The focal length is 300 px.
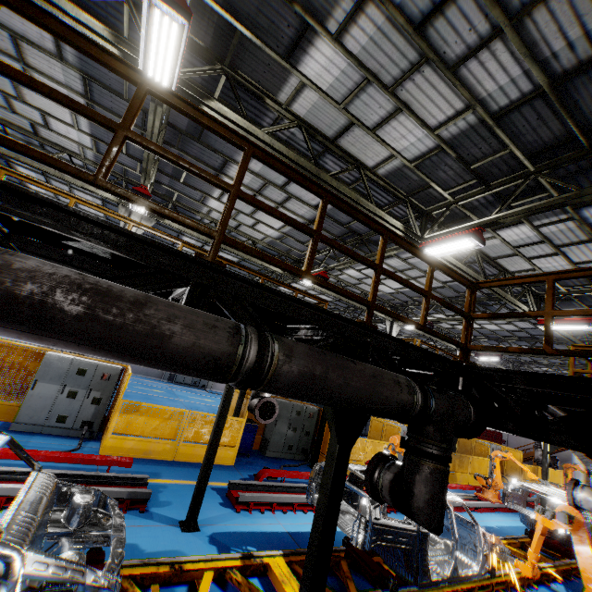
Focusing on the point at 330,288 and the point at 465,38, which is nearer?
the point at 330,288

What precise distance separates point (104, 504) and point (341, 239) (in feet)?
35.2

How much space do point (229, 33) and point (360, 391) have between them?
267 inches

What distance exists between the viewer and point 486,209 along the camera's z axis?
8.48 m

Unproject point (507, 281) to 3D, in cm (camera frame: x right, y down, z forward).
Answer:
(311, -21, 436)

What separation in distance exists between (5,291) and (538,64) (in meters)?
7.44

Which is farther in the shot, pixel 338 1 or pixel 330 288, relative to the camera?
pixel 338 1

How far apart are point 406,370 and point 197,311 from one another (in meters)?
4.70

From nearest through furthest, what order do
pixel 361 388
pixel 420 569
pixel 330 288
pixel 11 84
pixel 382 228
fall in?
1. pixel 361 388
2. pixel 330 288
3. pixel 382 228
4. pixel 420 569
5. pixel 11 84

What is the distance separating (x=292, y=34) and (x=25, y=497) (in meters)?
7.94

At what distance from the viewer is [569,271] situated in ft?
12.3

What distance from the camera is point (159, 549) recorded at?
16.8 ft

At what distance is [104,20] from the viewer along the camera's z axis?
5973 millimetres

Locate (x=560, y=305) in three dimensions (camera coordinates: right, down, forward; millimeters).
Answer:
(11835, 435, 13266)

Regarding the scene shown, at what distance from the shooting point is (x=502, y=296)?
11.0 metres

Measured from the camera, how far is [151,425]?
8914 mm

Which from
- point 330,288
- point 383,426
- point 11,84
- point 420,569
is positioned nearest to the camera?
point 330,288

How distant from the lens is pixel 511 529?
10.9 metres

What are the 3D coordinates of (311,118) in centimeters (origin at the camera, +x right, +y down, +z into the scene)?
(36, -419, 701)

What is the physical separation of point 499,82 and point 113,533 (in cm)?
918

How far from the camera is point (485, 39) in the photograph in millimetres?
4715

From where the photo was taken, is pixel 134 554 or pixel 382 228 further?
pixel 134 554

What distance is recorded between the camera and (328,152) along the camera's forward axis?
7.88 metres
